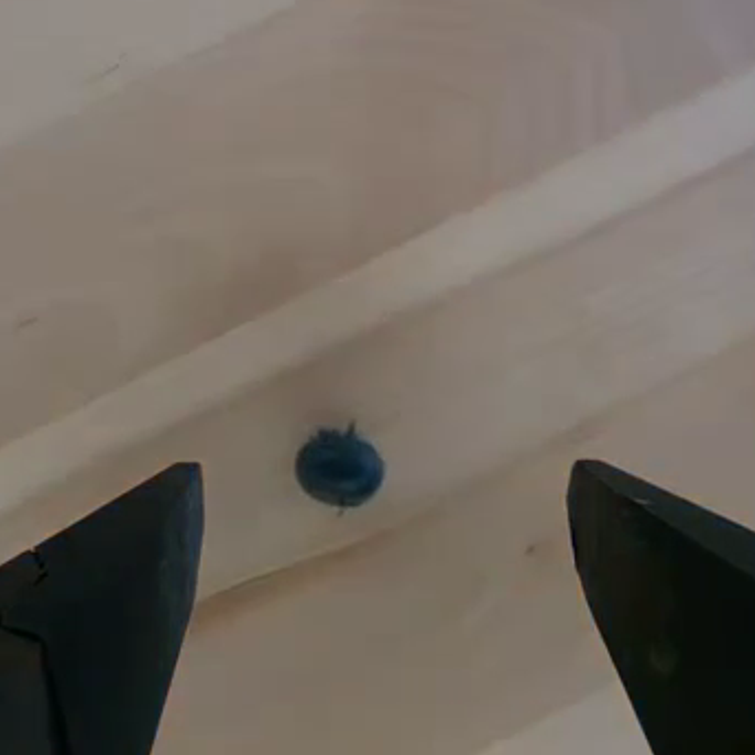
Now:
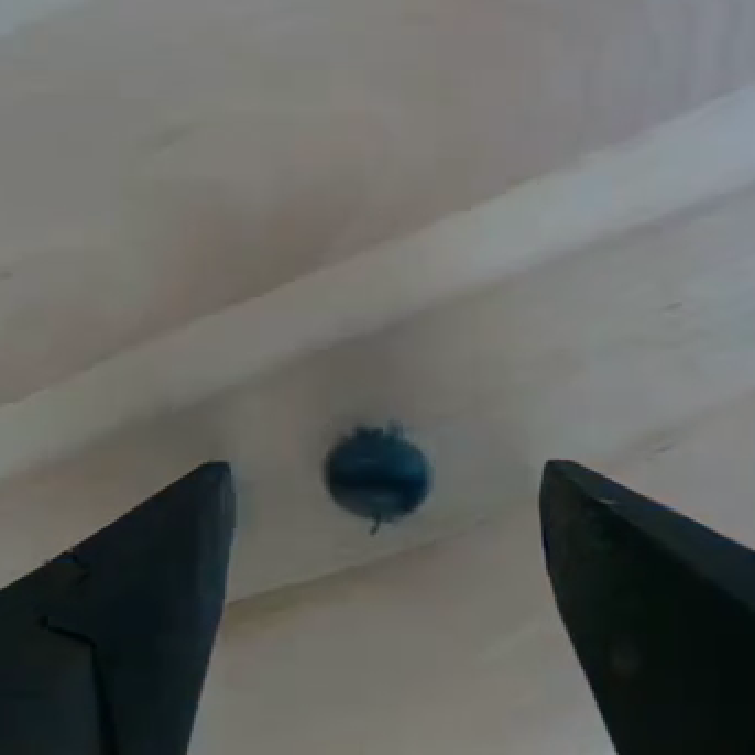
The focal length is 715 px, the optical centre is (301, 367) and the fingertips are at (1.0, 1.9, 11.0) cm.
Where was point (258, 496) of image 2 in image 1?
[233, 494]
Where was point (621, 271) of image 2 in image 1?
[537, 286]
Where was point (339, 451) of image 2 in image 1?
[305, 450]
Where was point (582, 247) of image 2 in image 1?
[502, 268]
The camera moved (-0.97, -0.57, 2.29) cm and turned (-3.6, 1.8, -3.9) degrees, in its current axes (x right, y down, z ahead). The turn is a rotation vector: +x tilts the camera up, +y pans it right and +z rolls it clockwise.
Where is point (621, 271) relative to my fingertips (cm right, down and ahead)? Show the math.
Match in image 1: (537, 286)
Lens distortion: small
Without the rotation = (537, 286) rotated by (3.6, -1.8, 3.9) degrees = (521, 257)
Disparity in x = 521 - 621 = -100 px
Pixels from centre = 521 - 301 = 220 px
Depth = (focal length · move right - pixels from centre · move ahead) / disparity = (715 · (-0.97) - 220 · 2.29) / (-100) = (-693.55 - 503.8) / (-100) = -1197.35 / (-100) = 12.0 cm
Right of the camera = (x - centre x) · depth / focal length = (621 - 301) · 12.0 / 715 = 5.4 cm
Down from the camera = (y - centre y) · depth / focal length = (271 - 367) · 12.0 / 715 = -1.6 cm
Offset = (right, down, depth) - fingertips = (5.4, -1.6, 12.0) - (1.0, 1.9, 11.0) = (4.4, -3.5, 1.0) cm
Would closing now pinch that exact spot? no
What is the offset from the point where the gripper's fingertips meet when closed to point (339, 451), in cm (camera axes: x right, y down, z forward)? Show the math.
Match in image 1: (305, 450)
Lens distortion: small
Without the rotation = (305, 450) rotated by (3.6, -1.8, 3.9) degrees = (278, 404)
Disparity in x = 278 - 339 = -61 px
Pixels from centre = 278 - 301 = -23 px
Depth = (focal length · move right - pixels from centre · move ahead) / disparity = (715 · (-0.97) - (-23) · 2.29) / (-61) = (-693.55 - (-52.67)) / (-61) = -640.88 / (-61) = 10.5 cm
Right of the camera = (x - centre x) · depth / focal length = (339 - 301) · 10.5 / 715 = 0.6 cm
Down from the camera = (y - centre y) · depth / focal length = (451 - 367) · 10.5 / 715 = 1.2 cm
Offset = (right, down, depth) - fingertips = (0.6, 1.2, 10.5) - (1.0, 1.9, 11.0) = (-0.4, -0.7, -0.5) cm
Would closing now pinch that exact spot? yes
